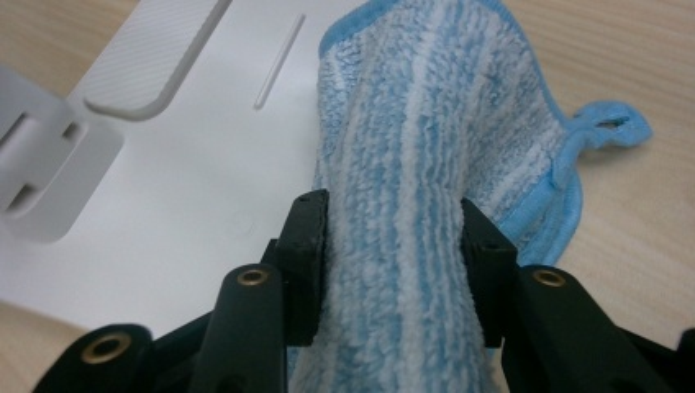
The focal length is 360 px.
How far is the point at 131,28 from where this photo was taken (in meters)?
0.192

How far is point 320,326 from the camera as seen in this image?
0.070m

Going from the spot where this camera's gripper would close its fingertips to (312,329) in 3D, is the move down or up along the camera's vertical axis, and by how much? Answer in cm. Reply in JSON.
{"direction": "down", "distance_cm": 2.0}

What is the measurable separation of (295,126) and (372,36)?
0.213 ft

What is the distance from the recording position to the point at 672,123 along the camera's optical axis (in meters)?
0.136

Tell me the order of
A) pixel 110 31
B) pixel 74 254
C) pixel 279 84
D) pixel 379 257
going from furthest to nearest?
pixel 110 31
pixel 279 84
pixel 74 254
pixel 379 257

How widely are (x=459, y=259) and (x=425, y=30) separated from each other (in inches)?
2.21

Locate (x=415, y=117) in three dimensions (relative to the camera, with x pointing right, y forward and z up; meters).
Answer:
(0.016, 0.081, 0.018)

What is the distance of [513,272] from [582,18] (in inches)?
6.18

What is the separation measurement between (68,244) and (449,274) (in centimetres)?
14.6

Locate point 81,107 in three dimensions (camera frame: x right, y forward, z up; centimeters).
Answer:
(-12.7, 16.9, 4.3)

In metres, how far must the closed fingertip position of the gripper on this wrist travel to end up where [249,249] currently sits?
0.050

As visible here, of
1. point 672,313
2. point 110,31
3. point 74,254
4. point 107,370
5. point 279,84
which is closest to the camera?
point 107,370

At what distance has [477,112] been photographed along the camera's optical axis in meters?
0.093

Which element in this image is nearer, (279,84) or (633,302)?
(633,302)

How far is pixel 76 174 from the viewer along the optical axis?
149 mm

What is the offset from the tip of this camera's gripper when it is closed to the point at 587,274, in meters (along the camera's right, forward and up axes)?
(0.070, 0.003, -0.019)

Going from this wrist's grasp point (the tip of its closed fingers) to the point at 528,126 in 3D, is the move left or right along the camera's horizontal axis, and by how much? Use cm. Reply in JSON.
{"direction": "right", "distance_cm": 4.7}

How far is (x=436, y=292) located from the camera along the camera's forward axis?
6.4 centimetres

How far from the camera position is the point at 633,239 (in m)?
0.119

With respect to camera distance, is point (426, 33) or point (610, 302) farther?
point (610, 302)

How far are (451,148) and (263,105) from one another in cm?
10.2

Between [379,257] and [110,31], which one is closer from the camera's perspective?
[379,257]

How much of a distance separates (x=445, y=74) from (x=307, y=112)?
0.081m

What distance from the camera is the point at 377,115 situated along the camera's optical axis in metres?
0.083

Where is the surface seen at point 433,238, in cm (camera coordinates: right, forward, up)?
(1.7, 7.1, -0.8)

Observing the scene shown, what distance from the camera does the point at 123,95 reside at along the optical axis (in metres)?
0.169
